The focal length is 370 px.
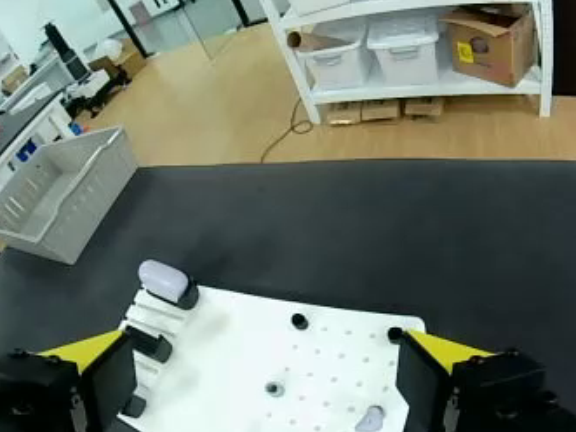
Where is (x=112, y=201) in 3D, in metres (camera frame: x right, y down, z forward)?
(-0.283, -0.023, 0.546)

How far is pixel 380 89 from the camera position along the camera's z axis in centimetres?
155.8

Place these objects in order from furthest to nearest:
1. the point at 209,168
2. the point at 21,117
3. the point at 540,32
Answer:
the point at 21,117 → the point at 540,32 → the point at 209,168

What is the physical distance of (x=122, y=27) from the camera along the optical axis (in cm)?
375.1

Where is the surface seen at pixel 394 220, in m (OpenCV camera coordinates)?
(0.100, 0.004, 0.338)

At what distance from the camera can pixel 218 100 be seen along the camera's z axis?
244.0 cm

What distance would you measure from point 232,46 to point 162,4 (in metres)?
1.244

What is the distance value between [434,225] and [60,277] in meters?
0.506

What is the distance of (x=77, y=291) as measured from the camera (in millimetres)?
435

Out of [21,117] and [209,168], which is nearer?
[209,168]

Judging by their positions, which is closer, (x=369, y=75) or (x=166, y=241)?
(x=166, y=241)

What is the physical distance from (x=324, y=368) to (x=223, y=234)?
0.665ft

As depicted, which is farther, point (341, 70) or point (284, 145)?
point (284, 145)

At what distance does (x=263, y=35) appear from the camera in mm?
3029

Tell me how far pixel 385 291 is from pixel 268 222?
0.154 meters

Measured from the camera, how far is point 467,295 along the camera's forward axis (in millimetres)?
264

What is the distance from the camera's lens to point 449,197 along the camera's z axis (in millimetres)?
330

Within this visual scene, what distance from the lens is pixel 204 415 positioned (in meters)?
0.265

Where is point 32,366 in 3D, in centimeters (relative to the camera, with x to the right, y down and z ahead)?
(-5.7, 3.4, 6.2)

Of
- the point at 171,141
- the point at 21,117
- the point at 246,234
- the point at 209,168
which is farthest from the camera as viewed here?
the point at 171,141

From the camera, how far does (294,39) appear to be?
1.469 m

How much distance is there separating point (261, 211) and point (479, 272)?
239 mm

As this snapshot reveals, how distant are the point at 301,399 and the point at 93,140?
0.579 metres
